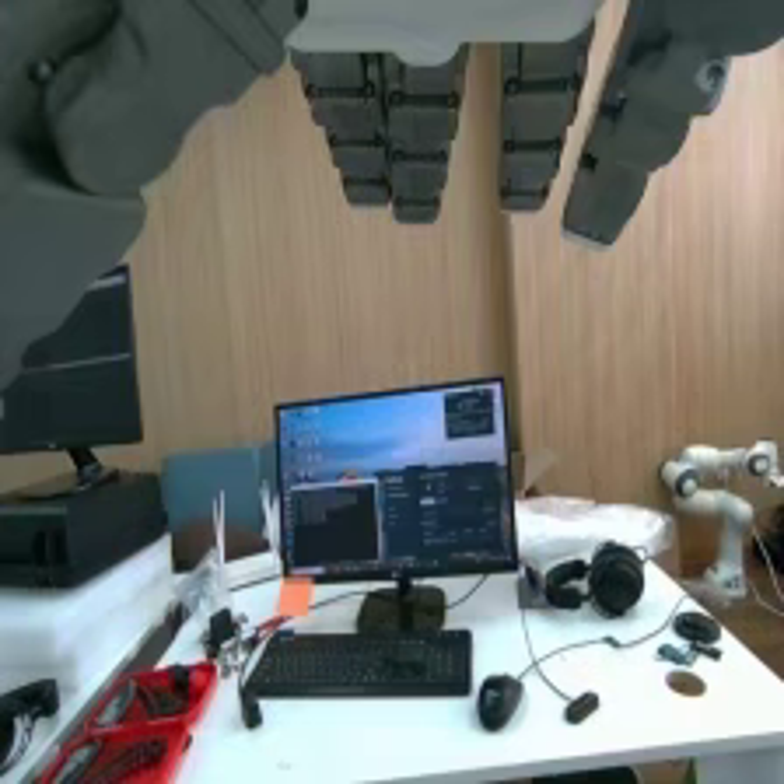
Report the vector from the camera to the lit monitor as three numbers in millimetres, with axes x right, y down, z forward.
(-8, 153, 1078)
